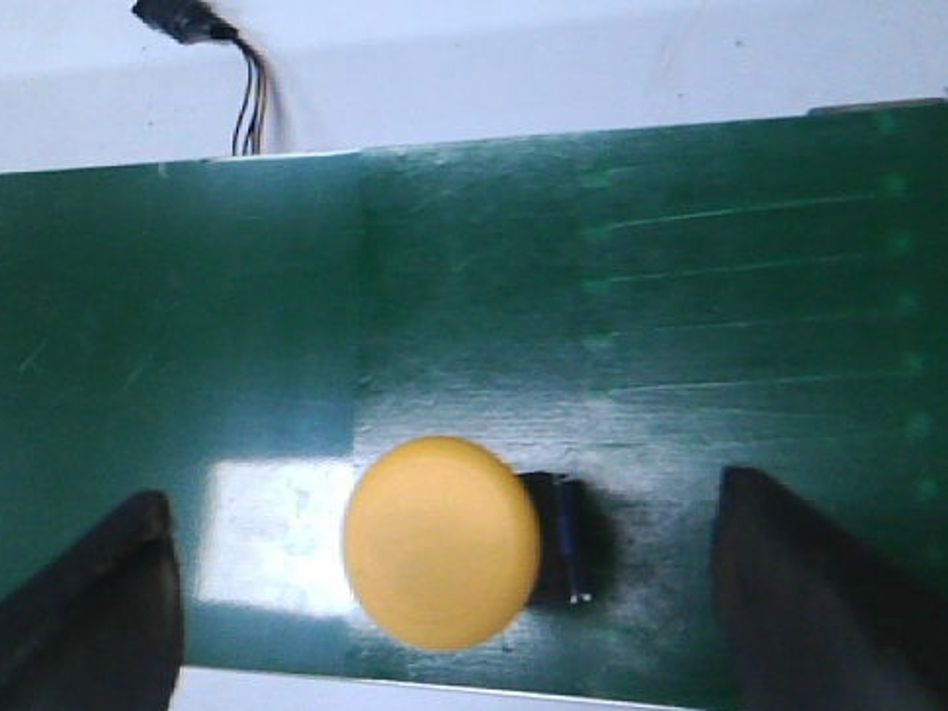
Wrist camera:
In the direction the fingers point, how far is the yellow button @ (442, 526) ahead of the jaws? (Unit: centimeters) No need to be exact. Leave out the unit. 6
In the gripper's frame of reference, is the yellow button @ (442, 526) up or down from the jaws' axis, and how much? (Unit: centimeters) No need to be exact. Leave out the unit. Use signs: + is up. -4
